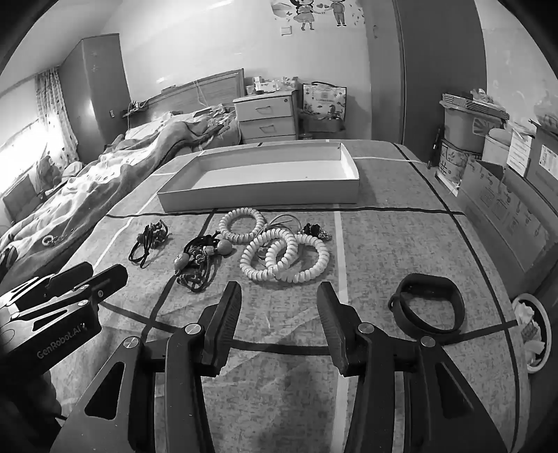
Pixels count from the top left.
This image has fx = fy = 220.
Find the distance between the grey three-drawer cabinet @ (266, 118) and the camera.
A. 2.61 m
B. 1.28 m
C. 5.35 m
B

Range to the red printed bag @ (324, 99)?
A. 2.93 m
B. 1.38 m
B

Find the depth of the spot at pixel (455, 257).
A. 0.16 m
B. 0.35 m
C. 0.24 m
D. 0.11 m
A

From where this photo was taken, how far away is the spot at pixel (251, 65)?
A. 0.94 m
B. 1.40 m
B

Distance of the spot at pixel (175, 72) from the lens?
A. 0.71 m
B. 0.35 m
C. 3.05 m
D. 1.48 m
D

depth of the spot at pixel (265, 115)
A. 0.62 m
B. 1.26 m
B

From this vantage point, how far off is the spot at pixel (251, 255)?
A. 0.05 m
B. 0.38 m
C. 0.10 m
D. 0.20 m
D

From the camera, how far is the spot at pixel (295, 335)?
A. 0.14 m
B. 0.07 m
A

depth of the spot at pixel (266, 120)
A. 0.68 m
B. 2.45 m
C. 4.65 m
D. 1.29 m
D

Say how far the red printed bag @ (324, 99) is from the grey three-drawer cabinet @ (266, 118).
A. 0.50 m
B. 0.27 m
A

